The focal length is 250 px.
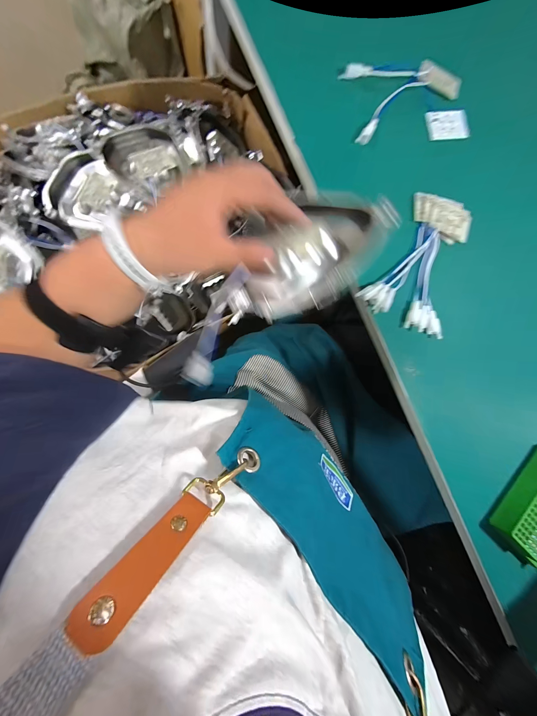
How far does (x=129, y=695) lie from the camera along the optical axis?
0.091 meters

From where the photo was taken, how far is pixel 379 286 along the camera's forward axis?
12.21 inches

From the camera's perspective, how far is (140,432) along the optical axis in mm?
218

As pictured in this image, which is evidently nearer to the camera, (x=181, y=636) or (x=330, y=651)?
(x=181, y=636)

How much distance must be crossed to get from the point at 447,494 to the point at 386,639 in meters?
0.204

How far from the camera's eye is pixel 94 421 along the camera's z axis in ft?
0.688

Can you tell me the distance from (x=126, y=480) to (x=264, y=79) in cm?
47.0

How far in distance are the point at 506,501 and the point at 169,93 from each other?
3.175ft

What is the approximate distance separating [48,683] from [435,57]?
3.113 ft

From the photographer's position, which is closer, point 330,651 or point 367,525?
point 330,651

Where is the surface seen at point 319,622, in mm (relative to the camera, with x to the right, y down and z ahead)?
(33, 169, 158)

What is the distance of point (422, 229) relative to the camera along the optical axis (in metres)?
0.338

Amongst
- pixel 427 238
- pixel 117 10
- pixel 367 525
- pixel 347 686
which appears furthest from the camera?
pixel 117 10

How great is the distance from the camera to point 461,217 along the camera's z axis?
13.50 inches

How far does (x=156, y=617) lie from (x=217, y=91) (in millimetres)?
874

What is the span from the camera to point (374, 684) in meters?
0.161

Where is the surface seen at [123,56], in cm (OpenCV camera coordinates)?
(-42.3, -88.2, 72.4)

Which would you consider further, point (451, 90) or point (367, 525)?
point (451, 90)

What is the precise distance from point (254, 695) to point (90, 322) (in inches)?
10.30

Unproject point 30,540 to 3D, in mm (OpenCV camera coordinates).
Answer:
(-106, 81, 110)

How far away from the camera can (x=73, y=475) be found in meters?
0.149

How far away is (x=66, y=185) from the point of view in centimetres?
39.8

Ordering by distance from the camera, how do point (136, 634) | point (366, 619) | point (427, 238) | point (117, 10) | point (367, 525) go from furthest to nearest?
point (117, 10) > point (427, 238) > point (367, 525) > point (366, 619) > point (136, 634)
